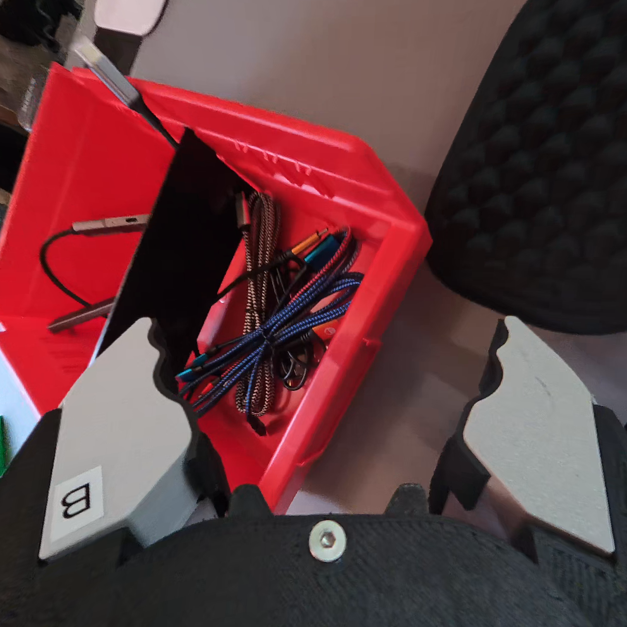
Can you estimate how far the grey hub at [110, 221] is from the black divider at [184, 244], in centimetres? I'd say 9.1 centimetres.
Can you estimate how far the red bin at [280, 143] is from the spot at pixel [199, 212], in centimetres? I'd say 10.4 centimetres.
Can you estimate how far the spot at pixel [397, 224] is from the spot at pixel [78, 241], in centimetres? I'd say 29.6 centimetres.
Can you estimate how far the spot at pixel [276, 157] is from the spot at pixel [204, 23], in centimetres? I'd say 29.3 centimetres.
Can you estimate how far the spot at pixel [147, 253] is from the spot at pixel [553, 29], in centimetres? I'd say 25.5 centimetres.
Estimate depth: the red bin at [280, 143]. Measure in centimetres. It's about 14.2 centimetres away.
